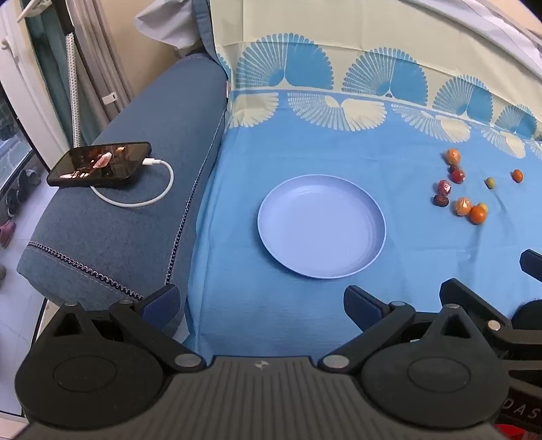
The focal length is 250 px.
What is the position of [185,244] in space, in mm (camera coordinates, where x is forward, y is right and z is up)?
(356, -115, -27)

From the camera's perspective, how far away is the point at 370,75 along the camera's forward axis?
1.838ft

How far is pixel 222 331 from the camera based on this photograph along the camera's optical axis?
30.4cm

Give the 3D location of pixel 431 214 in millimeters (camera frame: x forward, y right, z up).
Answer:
(388, 308, 21)

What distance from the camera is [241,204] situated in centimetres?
43.3

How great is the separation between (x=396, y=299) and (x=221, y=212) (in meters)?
0.307

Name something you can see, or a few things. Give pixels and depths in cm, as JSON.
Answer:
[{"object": "black phone", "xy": [100, 165], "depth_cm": 27.0}]

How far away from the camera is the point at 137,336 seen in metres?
0.067

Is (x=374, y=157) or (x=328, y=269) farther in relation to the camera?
(x=374, y=157)

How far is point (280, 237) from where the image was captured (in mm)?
381

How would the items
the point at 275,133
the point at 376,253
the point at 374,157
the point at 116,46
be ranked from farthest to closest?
the point at 116,46 > the point at 275,133 > the point at 374,157 > the point at 376,253

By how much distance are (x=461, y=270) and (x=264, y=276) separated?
32.2cm

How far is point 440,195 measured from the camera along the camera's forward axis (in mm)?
394

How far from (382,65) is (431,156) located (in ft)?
0.960

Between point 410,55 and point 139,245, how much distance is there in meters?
0.781

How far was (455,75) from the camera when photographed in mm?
490

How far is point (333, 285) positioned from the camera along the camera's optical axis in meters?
0.332

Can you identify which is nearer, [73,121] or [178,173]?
[178,173]
